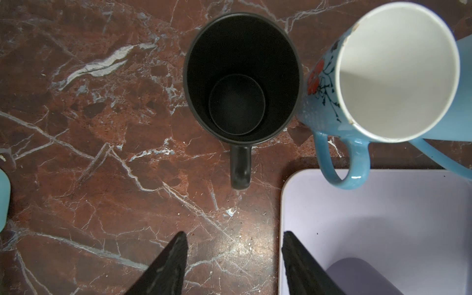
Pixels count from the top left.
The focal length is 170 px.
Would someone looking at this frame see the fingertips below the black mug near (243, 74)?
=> Yes.
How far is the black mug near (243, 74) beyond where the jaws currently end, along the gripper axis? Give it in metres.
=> 0.149 metres.
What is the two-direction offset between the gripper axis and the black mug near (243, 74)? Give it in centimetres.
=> Right by 1.2 centimetres, up by 7.2 centimetres.
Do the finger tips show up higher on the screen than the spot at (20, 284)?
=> Yes.
